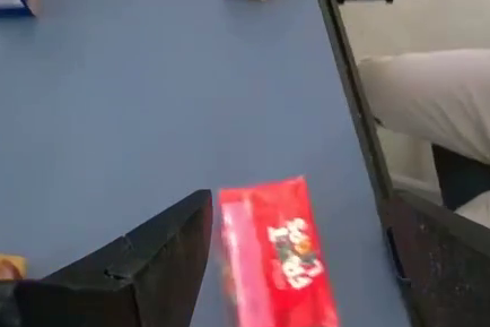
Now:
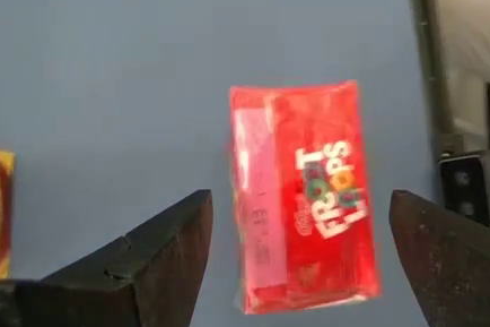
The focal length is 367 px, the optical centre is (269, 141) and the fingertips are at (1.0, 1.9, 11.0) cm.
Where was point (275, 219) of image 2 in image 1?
[259, 279]
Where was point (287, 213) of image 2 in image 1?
[267, 274]
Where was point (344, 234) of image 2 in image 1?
[310, 286]
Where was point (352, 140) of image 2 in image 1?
[306, 217]
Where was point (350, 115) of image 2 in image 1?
[303, 200]
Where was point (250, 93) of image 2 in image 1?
[232, 191]
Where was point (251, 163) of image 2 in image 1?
[238, 240]
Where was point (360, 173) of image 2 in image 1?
[315, 240]
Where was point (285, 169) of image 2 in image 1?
[262, 242]
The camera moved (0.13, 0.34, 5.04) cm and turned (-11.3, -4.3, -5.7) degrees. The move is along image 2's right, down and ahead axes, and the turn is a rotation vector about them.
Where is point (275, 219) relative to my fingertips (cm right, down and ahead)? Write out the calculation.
Same point in image 1: (259, 279)
Lens distortion: small
Corrected for the turn = (259, 279) rotated by (11.3, 4.3, 5.7) degrees = (277, 201)
Disparity in y = 201 - 219 = -18 px
Pixels from centre = 201 - 141 = 60 px
Depth = (focal length * move down - pixels from centre * move ahead) / disparity = (367 * 0.34 - 60 * 5.04) / (-18) = (124.78 - 302.4) / (-18) = -177.62 / (-18) = 9.9 cm
Right of the camera = (x - centre x) * depth / focal length = (275 - 269) * 9.9 / 367 = 0.2 cm
Down from the camera = (y - centre y) * depth / focal length = (219 - 141) * 9.9 / 367 = 2.1 cm
Offset = (right, down, depth) - fingertips = (0.2, 2.1, 9.9) - (1.0, 1.9, 11.0) = (-0.8, 0.2, -1.1) cm
Between the fingers? yes
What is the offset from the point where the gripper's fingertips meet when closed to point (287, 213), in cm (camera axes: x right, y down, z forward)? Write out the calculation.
Same point in image 1: (267, 274)
Lens distortion: small, but there's too little parallax to triangulate reliably
Depth by eye ≈ 10.7 cm
Right of the camera = (x - centre x) * depth / focal length = (287 - 269) * 10.7 / 367 = 0.5 cm
Down from the camera = (y - centre y) * depth / focal length = (213 - 141) * 10.7 / 367 = 2.1 cm
Offset = (right, down, depth) - fingertips = (0.5, 2.1, 10.7) - (1.0, 1.9, 11.0) = (-0.5, 0.2, -0.3) cm
Between the fingers? yes
